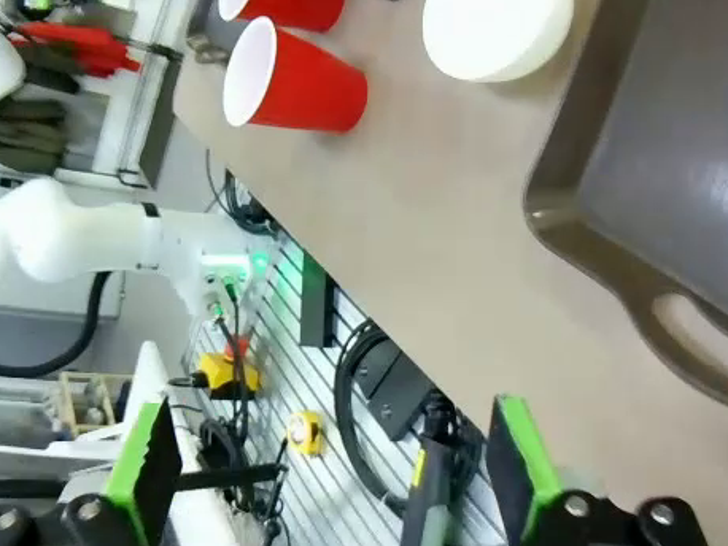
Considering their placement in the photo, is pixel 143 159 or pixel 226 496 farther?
pixel 143 159

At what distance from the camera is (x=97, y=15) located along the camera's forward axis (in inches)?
137.73

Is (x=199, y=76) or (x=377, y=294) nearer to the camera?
(x=377, y=294)

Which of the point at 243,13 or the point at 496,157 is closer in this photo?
the point at 496,157

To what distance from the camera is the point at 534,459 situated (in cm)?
11.0

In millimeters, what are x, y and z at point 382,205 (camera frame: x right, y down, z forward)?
(16, -57, 481)

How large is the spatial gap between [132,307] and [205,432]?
329.7 cm

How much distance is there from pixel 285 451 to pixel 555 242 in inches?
24.98

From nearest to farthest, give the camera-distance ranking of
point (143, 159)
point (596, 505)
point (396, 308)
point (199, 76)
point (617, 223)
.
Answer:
point (596, 505) → point (617, 223) → point (396, 308) → point (199, 76) → point (143, 159)

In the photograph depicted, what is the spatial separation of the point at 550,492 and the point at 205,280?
0.86 m

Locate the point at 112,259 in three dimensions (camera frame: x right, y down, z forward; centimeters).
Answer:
(-39.1, -1.9, 83.5)

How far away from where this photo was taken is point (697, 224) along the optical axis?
266 millimetres

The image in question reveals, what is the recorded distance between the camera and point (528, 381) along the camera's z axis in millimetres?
348

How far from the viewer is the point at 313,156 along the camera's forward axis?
1.890ft

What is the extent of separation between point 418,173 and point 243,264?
1.758ft

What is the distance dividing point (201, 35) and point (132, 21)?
134.88 inches

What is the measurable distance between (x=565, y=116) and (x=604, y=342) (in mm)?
131

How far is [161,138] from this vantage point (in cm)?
416.2

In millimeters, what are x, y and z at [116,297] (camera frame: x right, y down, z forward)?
(-1863, 198, 4073)

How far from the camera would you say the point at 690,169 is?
270 millimetres

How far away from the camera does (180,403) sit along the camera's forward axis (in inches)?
39.26

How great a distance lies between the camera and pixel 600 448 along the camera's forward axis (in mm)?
301

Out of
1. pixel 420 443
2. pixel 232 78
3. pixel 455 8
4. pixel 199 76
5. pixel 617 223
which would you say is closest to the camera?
pixel 617 223
